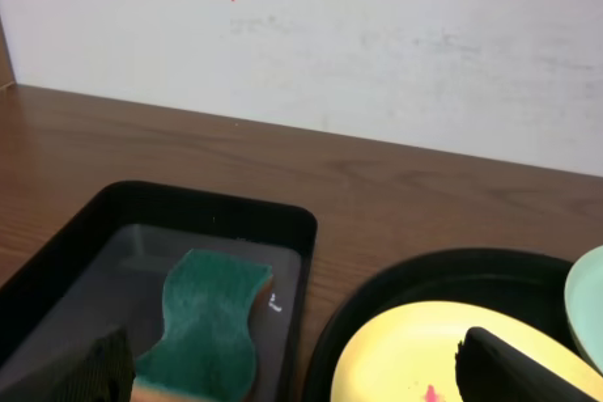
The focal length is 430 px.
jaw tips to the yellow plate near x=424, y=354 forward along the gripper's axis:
14.3 cm
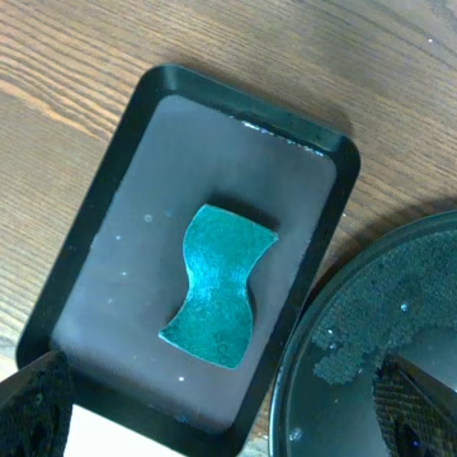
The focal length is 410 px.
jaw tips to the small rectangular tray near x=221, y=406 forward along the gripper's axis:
17.2 cm
